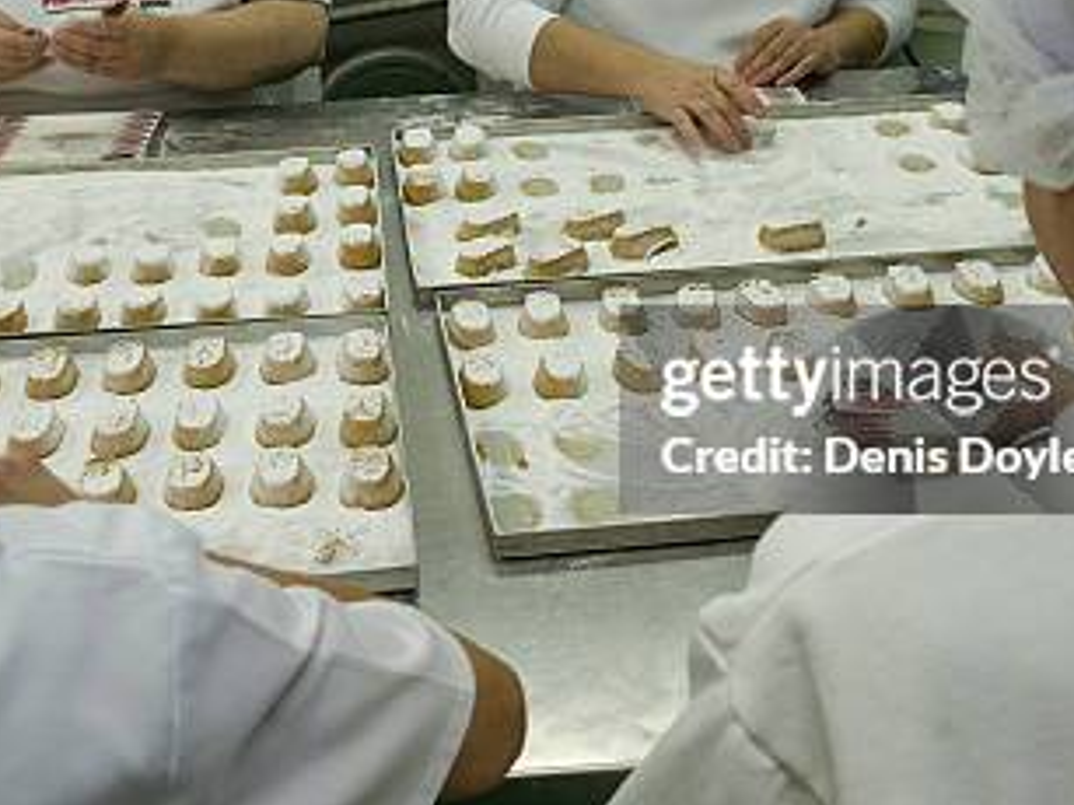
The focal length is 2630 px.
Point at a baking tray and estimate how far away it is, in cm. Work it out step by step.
Pixel: (722, 190)
Edge pixels: (407, 204), (1016, 183)
Apparent size = sqrt((1016 - 407)^2 + (204 - 183)^2) = 609 px
True size ≈ 51.3 cm
Distance from the camera = focal length * true size / apparent size = 2630 * 51.3 / 609 = 221.5 cm
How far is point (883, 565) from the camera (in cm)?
143.4
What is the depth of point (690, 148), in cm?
228.0
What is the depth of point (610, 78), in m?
2.377
